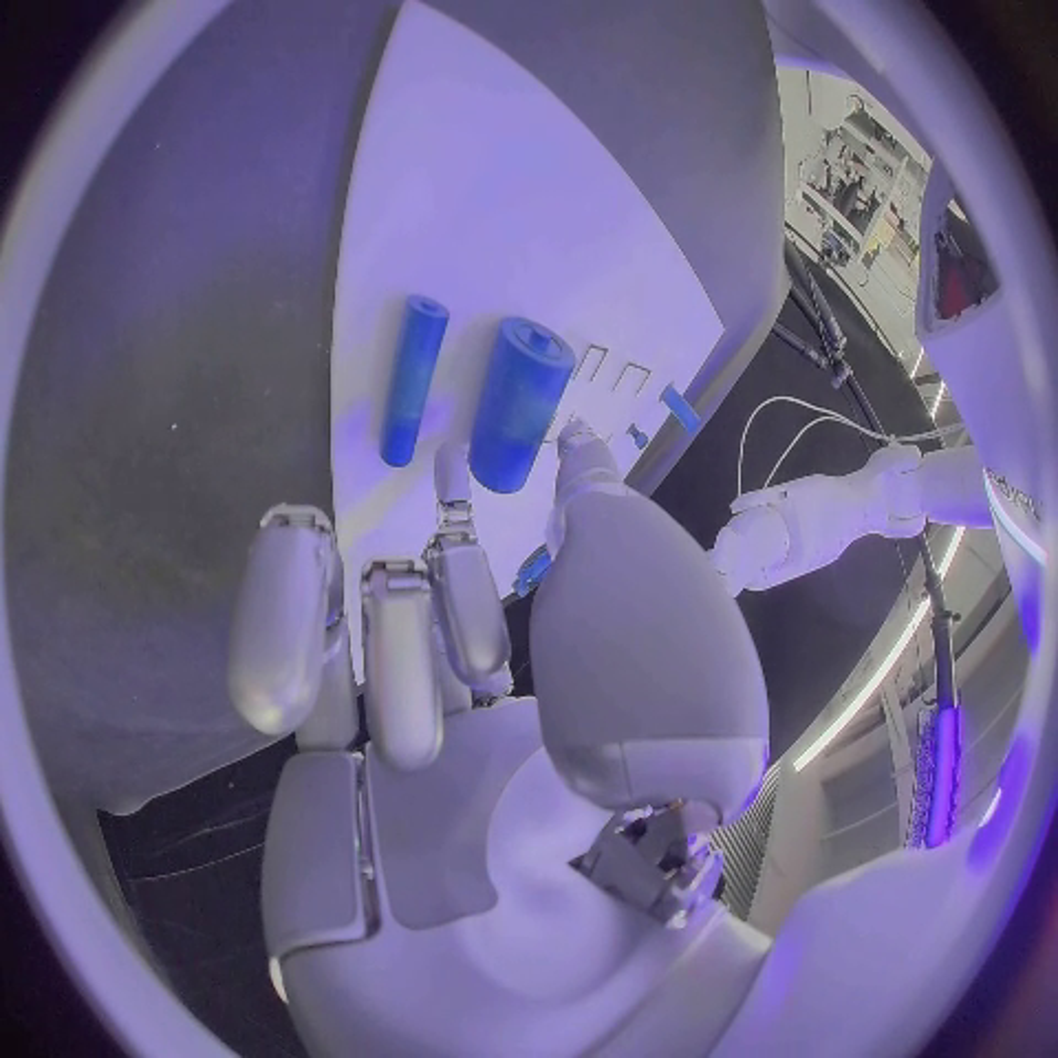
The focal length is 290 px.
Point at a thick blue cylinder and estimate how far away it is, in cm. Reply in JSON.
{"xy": [530, 369], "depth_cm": 10.0}
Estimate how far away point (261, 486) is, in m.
0.086
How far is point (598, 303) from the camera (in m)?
0.135
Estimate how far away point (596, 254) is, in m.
0.111
